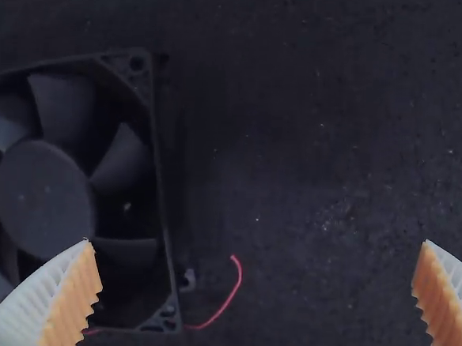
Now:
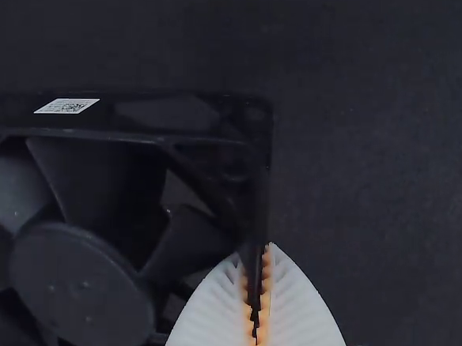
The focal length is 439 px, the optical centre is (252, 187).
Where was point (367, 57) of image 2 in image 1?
[293, 144]
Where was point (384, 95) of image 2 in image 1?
[311, 199]
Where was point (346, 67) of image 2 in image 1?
[261, 157]
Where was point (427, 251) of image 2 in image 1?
out of view
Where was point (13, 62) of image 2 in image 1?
out of view
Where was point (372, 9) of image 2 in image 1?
[310, 71]
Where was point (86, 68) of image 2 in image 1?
out of view
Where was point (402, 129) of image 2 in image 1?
[332, 244]
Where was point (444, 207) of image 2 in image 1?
[379, 334]
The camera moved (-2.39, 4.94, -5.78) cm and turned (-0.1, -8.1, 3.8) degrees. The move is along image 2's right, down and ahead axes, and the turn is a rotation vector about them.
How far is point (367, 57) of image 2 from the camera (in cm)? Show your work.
In image 1: (293, 144)
Lens distortion: too large to triangulate
Depth by eye ≈ 20.7 cm
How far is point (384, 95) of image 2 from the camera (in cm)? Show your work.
In image 1: (311, 199)
Lens distortion: too large to triangulate
Depth by eye ≈ 21.1 cm
